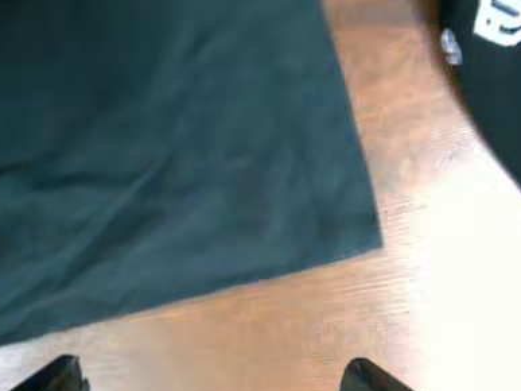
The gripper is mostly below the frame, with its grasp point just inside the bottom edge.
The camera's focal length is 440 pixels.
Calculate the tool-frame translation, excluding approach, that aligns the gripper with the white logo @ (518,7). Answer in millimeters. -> 99 right and 75 up
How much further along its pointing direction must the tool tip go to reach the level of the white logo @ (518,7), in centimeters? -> 8.4
